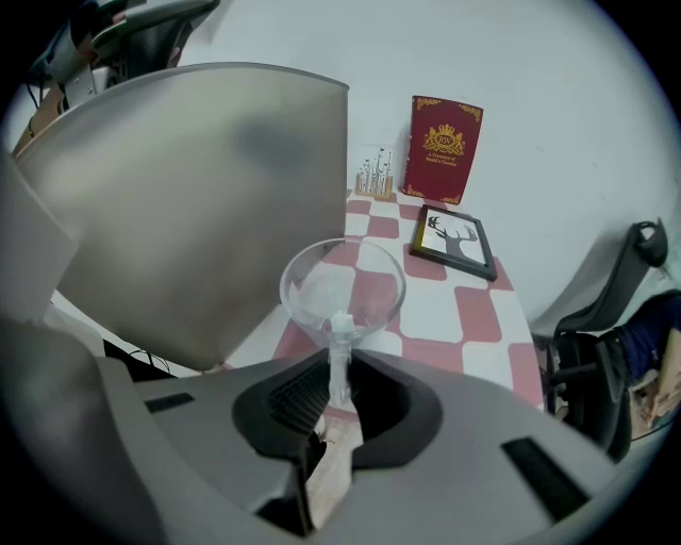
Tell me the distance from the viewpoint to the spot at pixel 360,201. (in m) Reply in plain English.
Approximately 0.42 meters.

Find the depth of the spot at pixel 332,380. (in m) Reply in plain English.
0.09 meters from the camera.

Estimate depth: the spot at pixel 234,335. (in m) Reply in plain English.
0.15 meters or so.

